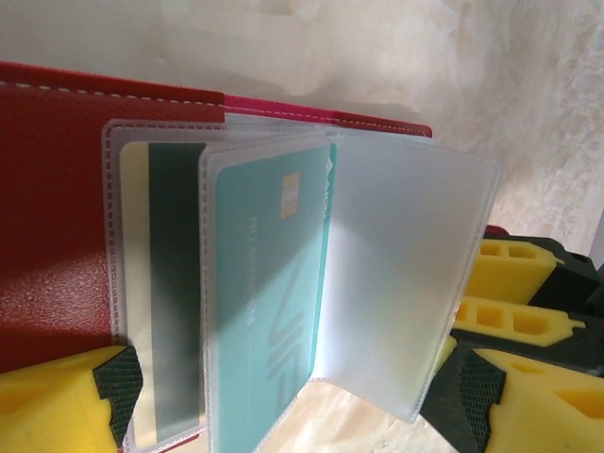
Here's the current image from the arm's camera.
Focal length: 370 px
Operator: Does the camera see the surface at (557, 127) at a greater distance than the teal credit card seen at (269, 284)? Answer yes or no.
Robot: Yes
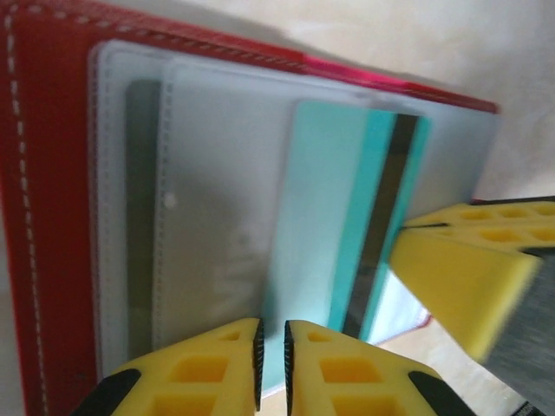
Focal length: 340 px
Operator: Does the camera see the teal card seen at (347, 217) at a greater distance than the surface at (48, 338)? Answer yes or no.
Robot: Yes
